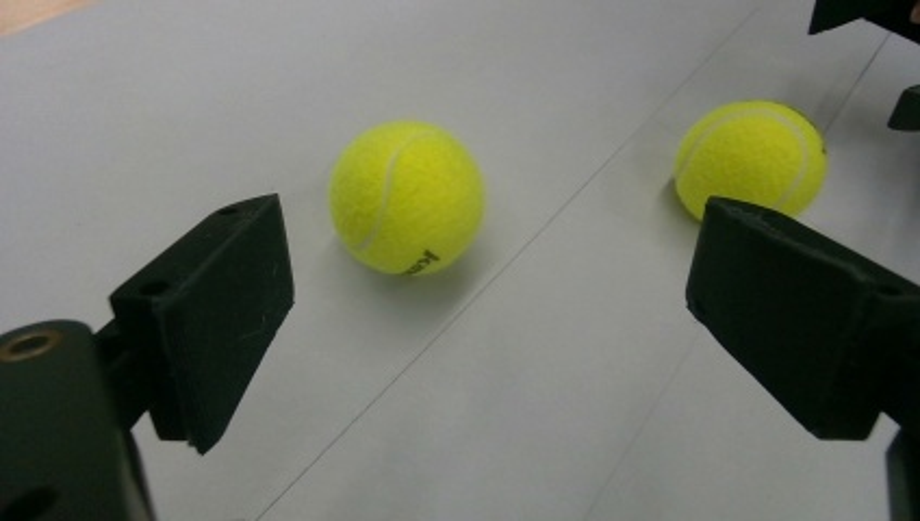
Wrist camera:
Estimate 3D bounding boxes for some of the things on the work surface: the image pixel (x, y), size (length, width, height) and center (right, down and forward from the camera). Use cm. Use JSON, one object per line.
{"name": "yellow tennis ball", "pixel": [404, 196], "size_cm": [6.1, 4.9, 6.4], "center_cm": [-2.2, -1.7, 20.2]}

